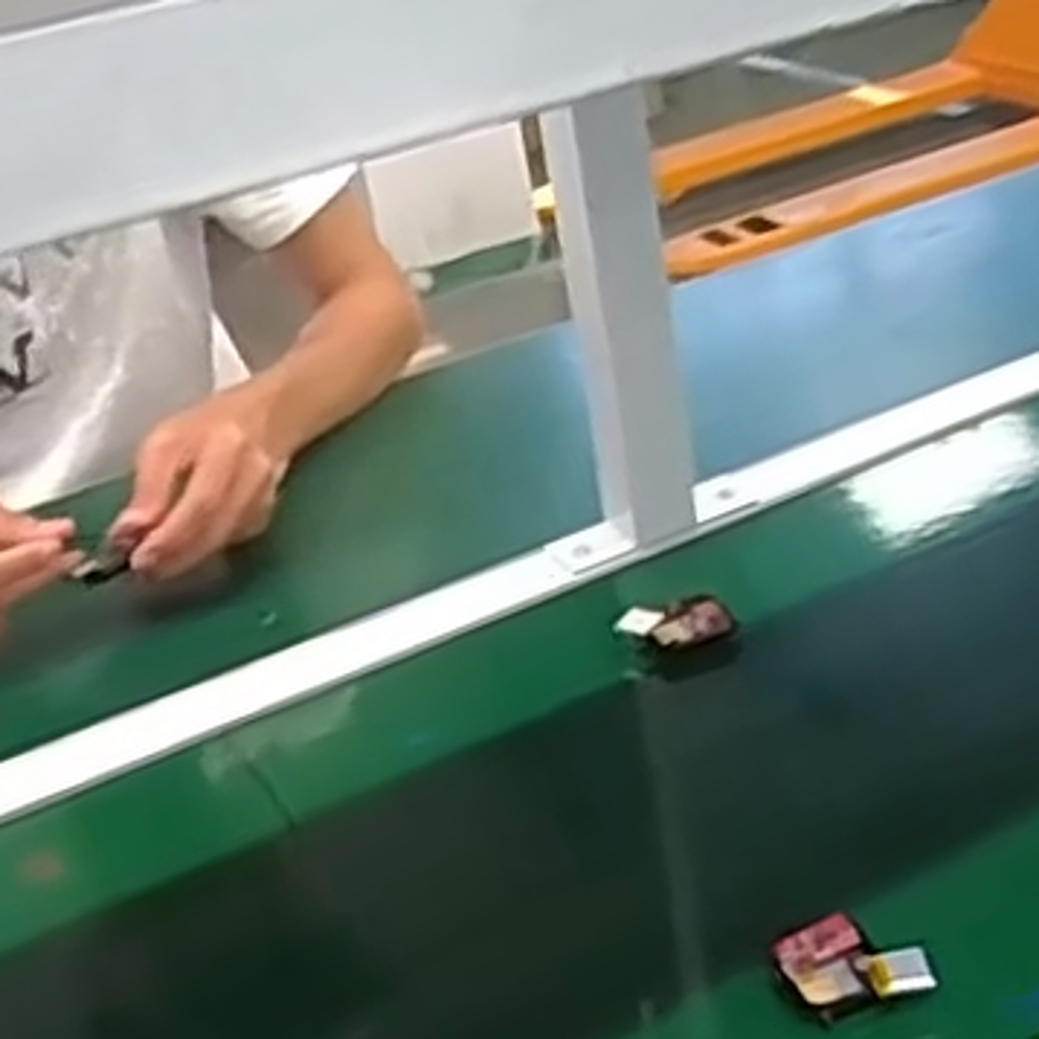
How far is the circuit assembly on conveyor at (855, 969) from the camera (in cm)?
64.3
